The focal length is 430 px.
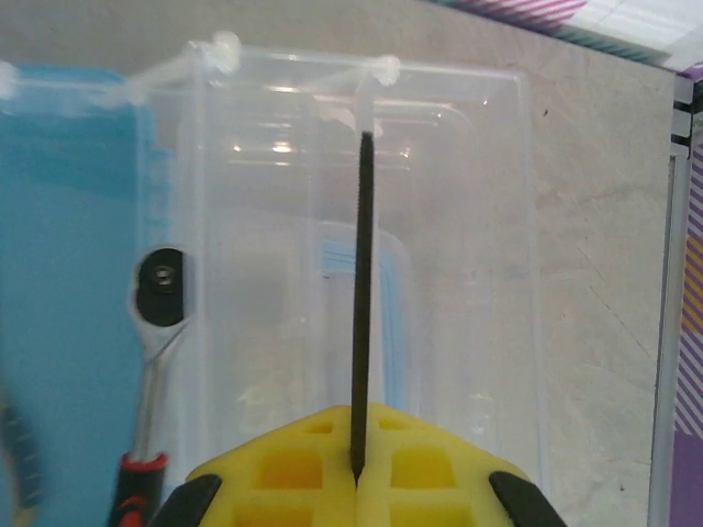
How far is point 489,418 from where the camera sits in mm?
291

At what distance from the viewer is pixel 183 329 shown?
0.172 metres

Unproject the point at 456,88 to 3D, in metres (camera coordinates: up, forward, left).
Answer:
(0.125, 0.302, -0.077)

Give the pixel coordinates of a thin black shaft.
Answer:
(360,296)

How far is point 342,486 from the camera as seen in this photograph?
6.1cm

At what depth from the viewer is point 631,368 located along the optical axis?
1.042ft

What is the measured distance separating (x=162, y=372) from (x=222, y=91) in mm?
179

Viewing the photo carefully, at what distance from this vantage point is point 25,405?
23.1 cm

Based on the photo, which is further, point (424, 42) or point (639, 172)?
point (639, 172)

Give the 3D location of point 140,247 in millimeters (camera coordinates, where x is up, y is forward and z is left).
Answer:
(10, 250, 120)

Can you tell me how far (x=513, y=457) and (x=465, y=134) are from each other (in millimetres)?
225

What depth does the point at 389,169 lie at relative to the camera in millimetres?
287

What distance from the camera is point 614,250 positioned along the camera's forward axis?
12.68 inches

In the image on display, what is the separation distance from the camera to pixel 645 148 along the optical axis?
336 millimetres

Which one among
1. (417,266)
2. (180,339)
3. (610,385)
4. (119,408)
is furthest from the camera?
(610,385)

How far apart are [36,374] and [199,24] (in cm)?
22.7

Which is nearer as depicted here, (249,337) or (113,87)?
(113,87)

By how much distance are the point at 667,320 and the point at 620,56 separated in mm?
221
